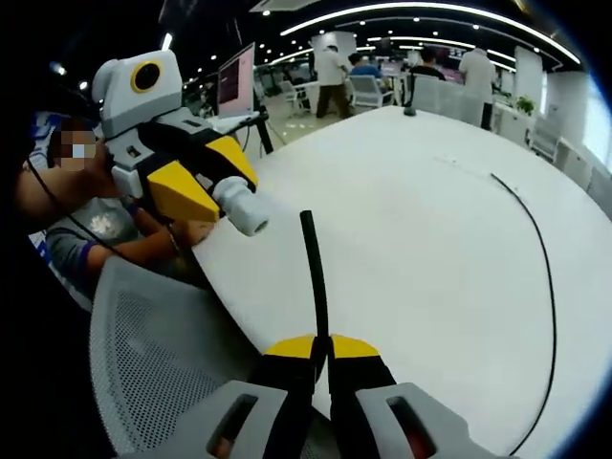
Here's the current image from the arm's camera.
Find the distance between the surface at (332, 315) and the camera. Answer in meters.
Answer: It's roughly 0.23 meters from the lens.
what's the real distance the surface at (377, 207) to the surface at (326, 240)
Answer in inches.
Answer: roughly 4 inches
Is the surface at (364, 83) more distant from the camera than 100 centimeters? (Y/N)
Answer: Y
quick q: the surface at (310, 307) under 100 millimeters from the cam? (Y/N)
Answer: N
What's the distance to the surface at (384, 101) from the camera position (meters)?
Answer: The depth is 2.28 meters.
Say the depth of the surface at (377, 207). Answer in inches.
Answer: About 14 inches from the camera.
